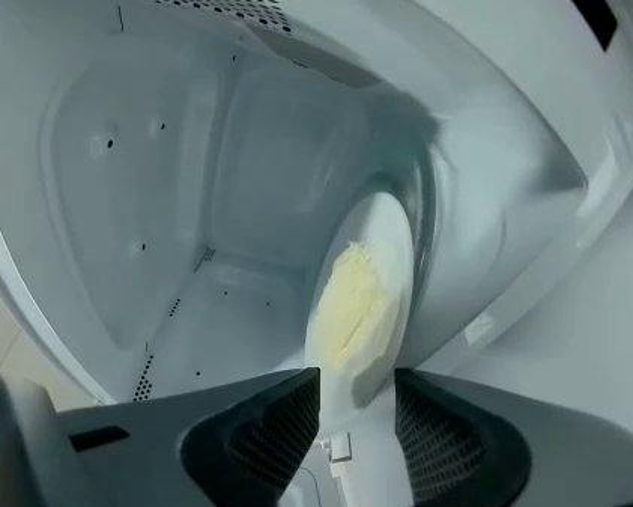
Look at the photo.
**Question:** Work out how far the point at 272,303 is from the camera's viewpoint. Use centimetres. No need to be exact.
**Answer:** 35 cm

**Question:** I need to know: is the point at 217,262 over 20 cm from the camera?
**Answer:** yes

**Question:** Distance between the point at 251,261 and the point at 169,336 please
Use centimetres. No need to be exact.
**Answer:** 17 cm

